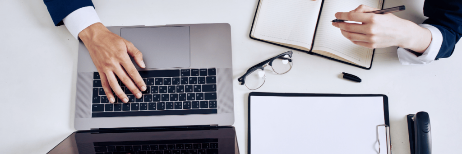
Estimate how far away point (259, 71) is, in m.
0.737
